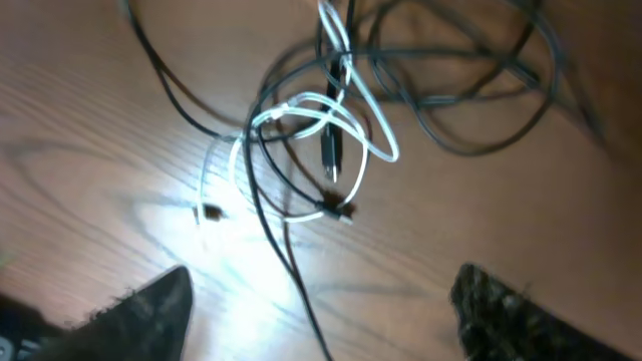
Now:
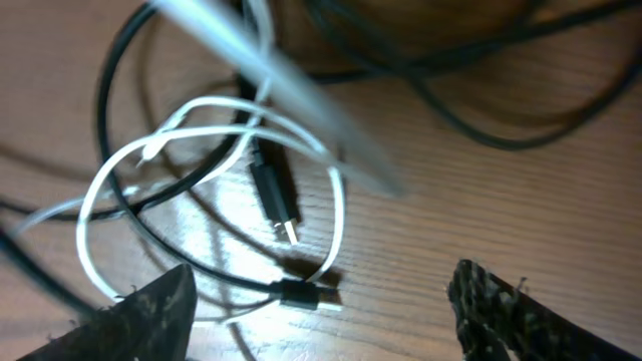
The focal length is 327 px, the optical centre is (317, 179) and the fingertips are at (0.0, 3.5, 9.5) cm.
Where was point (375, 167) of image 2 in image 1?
[387, 150]
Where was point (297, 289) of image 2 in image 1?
[330, 208]
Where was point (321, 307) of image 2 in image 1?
[341, 220]
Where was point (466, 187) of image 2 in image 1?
[432, 172]
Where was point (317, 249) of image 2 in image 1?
[344, 189]
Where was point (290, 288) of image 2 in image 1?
[326, 206]
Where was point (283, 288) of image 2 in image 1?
[322, 205]
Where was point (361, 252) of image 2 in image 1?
[367, 197]
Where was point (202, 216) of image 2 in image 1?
[287, 155]
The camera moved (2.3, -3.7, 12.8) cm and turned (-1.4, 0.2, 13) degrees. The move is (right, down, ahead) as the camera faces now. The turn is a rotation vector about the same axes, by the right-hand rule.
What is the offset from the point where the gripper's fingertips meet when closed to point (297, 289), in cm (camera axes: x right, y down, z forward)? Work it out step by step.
Match in image 1: (330, 208)
Lens distortion: small
With the camera's turn undone = (330, 208) rotated by (1.4, -0.2, -13) degrees = (334, 196)
Shift in y = 196 - 289 = -93 px
Pixels from centre = 196 - 179 = 17 px
Depth = (focal length × move down - pixels from centre × move ahead) / shift = (327 × (-3.7) - 17 × 12.8) / (-93) = (-1209.9 - 217.6) / (-93) = -1427.5 / (-93) = 15.3 cm
Right of the camera = (x - centre x) × depth / focal length = (297 - 317) × 15.3 / 327 = -0.9 cm
Down from the camera = (y - centre y) × depth / focal length = (289 - 179) × 15.3 / 327 = 5.1 cm
Offset = (right, down, depth) - fingertips = (-0.9, 5.1, 15.3) - (0.0, 3.5, 9.5) = (-0.9, 1.6, 5.8) cm
Between the fingers? no
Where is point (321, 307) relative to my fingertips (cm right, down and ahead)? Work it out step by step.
Match in image 1: (341, 220)
Lens distortion: small
With the camera's turn undone = (341, 220) rotated by (1.4, -0.2, -13) degrees = (347, 206)
Shift in y = 206 - 307 = -101 px
Pixels from centre = 206 - 179 = 27 px
Depth = (focal length × move down - pixels from centre × move ahead) / shift = (327 × (-3.7) - 27 × 12.8) / (-101) = (-1209.9 - 345.6) / (-101) = -1555.5 / (-101) = 15.4 cm
Right of the camera = (x - centre x) × depth / focal length = (321 - 317) × 15.4 / 327 = 0.2 cm
Down from the camera = (y - centre y) × depth / focal length = (307 - 179) × 15.4 / 327 = 6.0 cm
Offset = (right, down, depth) - fingertips = (0.2, 6.0, 15.4) - (0.0, 3.5, 9.5) = (0.2, 2.5, 5.9) cm
Between the fingers? no
